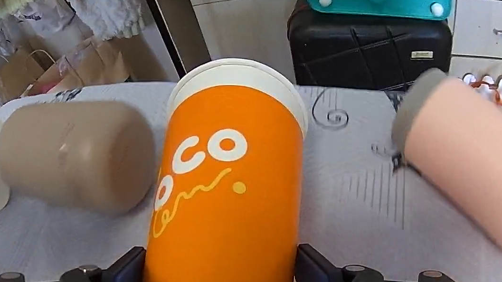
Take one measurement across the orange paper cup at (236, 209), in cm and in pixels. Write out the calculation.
Physical span ≈ 5.6 cm
Opposite edges: (155, 200), (298, 216)
Span in the image = sqrt((298 - 155)^2 + (216 - 200)^2) = 144 px
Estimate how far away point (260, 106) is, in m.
0.145
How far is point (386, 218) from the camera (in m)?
0.193
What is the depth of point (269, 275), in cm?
11.5
